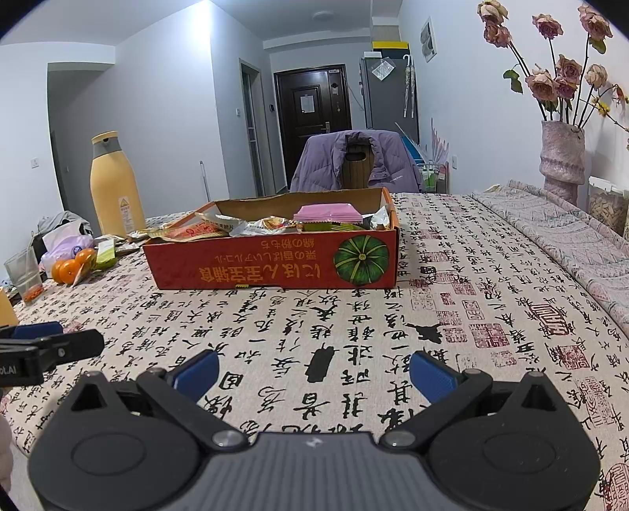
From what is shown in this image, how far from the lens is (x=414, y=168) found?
3.934ft

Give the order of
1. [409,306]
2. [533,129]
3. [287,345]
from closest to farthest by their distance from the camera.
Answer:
1. [287,345]
2. [409,306]
3. [533,129]

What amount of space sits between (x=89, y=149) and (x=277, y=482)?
13.799 ft

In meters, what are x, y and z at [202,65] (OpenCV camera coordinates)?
(-1.115, -2.162, 2.124)

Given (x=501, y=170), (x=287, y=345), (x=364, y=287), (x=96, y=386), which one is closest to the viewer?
(x=96, y=386)

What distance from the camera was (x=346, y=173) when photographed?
4.087ft

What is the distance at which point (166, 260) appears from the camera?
1.133 ft

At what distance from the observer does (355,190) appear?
18.98 inches

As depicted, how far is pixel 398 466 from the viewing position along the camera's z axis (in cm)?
4.7

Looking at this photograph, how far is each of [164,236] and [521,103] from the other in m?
1.210

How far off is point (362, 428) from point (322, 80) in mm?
5024

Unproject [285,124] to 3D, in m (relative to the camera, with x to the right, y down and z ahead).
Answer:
(-0.504, -2.649, 4.326)

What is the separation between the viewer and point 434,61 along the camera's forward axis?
162.3cm

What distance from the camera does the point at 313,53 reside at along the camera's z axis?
11.848 ft

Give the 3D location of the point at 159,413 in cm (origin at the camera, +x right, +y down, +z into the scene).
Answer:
(-4.3, 3.6, 6.7)

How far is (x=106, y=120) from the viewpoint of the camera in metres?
2.400

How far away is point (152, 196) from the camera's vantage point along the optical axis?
2.849 metres

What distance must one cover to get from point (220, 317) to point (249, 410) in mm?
133

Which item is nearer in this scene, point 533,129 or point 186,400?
point 186,400

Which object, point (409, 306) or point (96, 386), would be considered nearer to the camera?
point (96, 386)

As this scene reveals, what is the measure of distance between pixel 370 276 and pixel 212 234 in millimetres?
211

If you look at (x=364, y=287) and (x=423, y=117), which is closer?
(x=364, y=287)

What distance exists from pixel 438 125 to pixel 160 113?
2.697m
